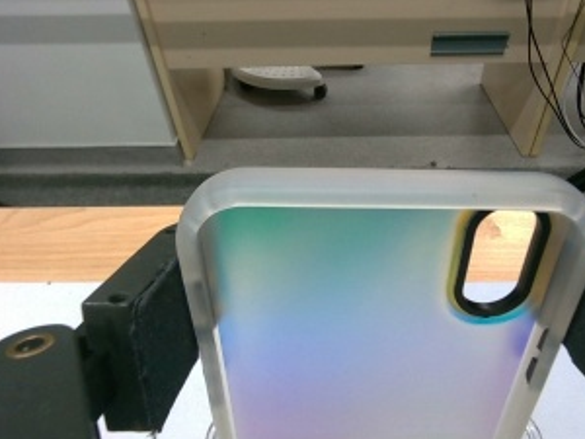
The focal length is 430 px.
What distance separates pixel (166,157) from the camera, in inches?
59.0 in
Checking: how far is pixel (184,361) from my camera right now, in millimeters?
79 mm
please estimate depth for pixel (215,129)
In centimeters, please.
167.6 cm
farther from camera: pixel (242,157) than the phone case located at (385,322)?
Yes
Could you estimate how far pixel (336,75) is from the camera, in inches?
76.9 in
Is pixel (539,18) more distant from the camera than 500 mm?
Yes
